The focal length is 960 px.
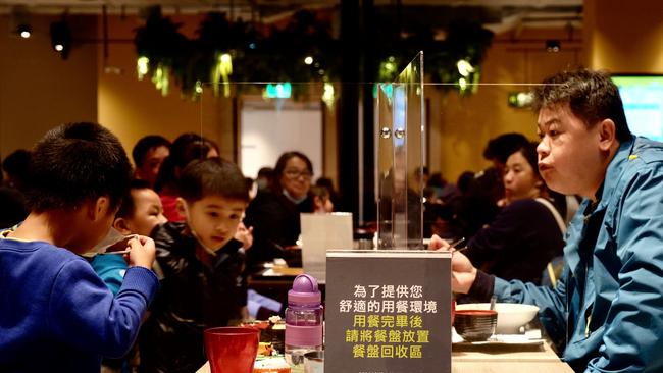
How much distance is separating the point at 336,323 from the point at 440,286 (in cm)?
20

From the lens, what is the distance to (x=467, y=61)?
289 inches

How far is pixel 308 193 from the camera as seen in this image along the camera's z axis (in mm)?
5539

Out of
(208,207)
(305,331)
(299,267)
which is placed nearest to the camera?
(305,331)

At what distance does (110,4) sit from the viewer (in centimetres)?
763

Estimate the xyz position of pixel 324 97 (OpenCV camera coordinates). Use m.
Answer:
(-0.03, -0.38, 4.11)

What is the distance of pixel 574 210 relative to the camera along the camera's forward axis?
4.25 meters

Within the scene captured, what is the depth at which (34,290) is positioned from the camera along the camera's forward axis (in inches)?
75.9

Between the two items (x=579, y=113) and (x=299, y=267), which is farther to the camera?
(x=299, y=267)

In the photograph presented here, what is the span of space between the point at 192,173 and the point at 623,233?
6.06ft

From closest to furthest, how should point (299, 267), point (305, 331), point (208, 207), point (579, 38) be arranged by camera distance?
1. point (305, 331)
2. point (208, 207)
3. point (299, 267)
4. point (579, 38)

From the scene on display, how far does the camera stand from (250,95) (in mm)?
3873

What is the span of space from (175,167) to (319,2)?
11.0 feet

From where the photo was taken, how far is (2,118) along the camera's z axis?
707 centimetres

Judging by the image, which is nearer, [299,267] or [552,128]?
[552,128]

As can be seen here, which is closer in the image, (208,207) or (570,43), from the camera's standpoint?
(208,207)

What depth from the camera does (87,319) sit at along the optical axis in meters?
1.89

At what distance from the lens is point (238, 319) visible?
3375mm

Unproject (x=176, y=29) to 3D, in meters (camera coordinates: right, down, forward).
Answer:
(-1.20, -1.22, 7.45)

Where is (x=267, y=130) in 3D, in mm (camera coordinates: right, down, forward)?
(-338, -295, 5098)

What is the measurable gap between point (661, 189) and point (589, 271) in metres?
0.38

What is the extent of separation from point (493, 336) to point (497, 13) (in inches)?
242

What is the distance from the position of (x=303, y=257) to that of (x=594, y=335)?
5.69 feet
